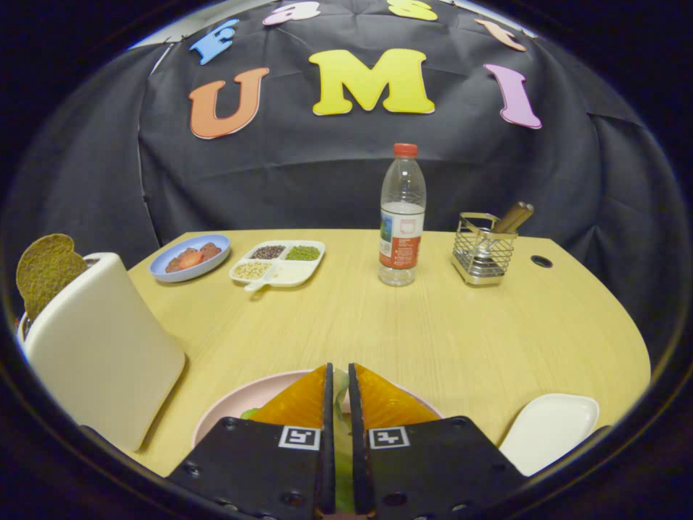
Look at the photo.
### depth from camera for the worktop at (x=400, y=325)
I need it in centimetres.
It's 27.0 centimetres away.

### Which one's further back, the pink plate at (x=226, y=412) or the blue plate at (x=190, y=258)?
The blue plate is the farther one.

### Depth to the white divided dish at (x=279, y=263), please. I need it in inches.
It's roughly 16.3 inches from the lens.

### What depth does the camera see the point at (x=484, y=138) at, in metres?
Close to 0.512 metres.

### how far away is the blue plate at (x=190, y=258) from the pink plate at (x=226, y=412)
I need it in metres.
The distance is about 0.406 metres.

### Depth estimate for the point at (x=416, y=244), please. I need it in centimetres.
The depth is 32.7 centimetres.

